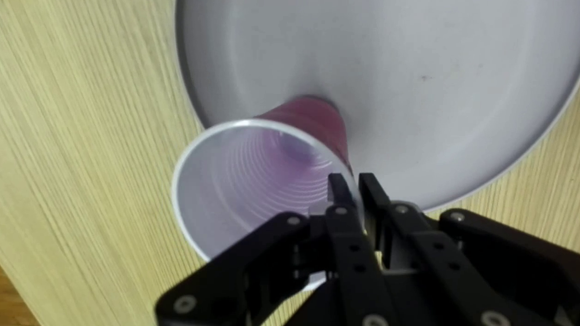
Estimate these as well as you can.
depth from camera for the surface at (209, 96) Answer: 26 cm
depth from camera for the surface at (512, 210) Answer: 27 cm
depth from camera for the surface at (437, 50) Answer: 23 cm
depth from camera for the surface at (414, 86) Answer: 24 cm
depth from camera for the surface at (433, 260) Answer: 9 cm
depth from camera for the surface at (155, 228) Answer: 34 cm
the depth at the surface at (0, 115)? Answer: 30 cm
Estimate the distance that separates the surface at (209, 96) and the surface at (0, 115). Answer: 20 cm
